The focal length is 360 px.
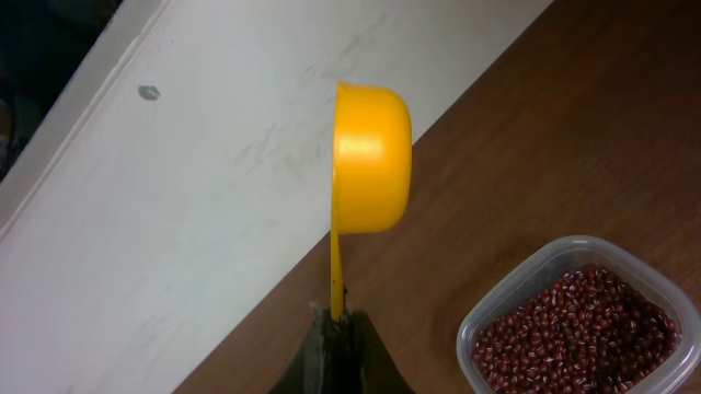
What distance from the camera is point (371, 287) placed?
1.630 ft

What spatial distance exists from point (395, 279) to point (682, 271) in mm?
286

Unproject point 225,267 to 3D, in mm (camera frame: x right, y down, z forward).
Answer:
(-195, 113, 566)

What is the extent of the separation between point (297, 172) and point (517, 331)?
34.1 centimetres

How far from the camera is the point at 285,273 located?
62.4 cm

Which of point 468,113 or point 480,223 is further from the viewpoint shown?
point 468,113

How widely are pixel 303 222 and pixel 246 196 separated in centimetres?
10.8

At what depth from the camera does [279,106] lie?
453mm

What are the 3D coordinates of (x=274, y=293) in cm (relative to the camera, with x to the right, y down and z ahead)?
(-12.8, 17.1, 62.5)

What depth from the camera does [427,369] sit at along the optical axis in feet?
1.302

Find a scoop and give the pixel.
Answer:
(372, 160)

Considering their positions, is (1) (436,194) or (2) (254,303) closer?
(1) (436,194)

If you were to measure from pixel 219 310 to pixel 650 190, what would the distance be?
24.21 inches

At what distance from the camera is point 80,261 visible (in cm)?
46.8

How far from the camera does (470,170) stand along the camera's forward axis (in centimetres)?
48.0

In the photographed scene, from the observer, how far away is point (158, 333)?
1.936ft

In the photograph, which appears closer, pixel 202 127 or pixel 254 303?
pixel 202 127

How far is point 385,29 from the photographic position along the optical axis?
0.448 meters
